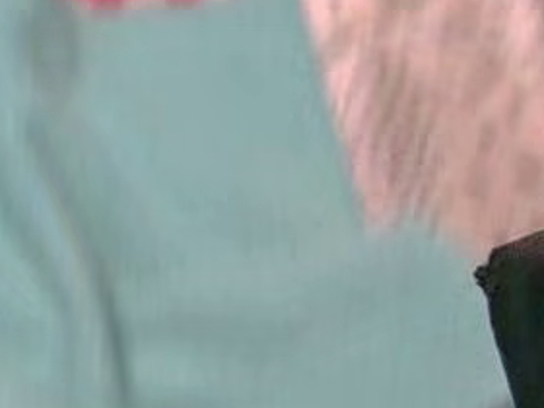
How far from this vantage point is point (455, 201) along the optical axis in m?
0.257

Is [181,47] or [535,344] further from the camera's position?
[181,47]

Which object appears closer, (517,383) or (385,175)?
(517,383)

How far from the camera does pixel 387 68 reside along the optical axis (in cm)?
28.3

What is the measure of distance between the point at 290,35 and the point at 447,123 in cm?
6.1

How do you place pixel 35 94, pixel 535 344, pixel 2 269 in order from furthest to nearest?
pixel 35 94, pixel 2 269, pixel 535 344

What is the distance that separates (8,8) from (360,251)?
148 mm

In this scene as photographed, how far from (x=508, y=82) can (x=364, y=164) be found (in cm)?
6.3

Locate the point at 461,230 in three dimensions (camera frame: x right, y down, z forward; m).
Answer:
(0.057, 0.008, 0.251)

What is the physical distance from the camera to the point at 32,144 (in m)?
0.239

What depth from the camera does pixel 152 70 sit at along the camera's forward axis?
0.263m

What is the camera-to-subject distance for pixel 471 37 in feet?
0.962

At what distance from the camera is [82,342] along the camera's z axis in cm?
20.9

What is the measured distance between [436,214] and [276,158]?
0.052 metres

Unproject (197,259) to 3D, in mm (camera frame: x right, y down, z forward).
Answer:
(-22, 16, 227)

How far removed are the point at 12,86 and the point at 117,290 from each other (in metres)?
0.083

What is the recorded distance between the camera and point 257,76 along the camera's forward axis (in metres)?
0.268

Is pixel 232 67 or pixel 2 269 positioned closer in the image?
pixel 2 269

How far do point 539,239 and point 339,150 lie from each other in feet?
0.513

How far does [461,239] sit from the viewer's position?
0.817 ft

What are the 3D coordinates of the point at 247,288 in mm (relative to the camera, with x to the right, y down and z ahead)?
(-7, 24, 224)

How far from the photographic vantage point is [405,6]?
0.299 m

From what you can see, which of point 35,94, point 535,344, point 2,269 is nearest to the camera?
point 535,344
